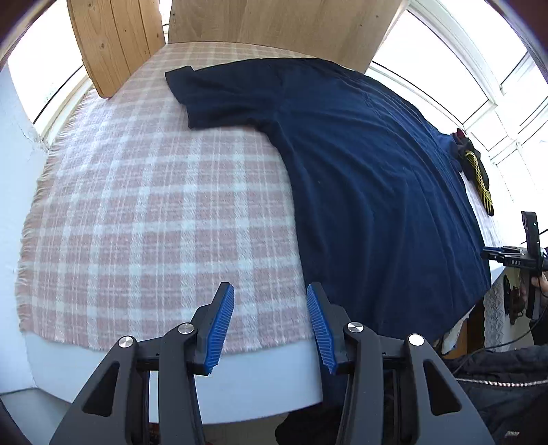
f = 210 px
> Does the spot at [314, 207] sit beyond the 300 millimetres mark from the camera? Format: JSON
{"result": false}
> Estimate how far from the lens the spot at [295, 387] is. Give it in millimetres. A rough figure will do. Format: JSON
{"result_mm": 144}
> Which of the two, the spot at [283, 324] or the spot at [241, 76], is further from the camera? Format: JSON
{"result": "spot at [241, 76]"}
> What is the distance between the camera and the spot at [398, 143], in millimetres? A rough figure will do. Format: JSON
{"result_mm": 307}
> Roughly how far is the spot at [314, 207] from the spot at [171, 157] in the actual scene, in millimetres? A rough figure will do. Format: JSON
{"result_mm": 155}
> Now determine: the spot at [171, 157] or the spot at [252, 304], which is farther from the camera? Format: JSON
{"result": "spot at [171, 157]"}
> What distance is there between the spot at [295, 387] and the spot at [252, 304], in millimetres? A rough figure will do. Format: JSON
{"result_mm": 86}
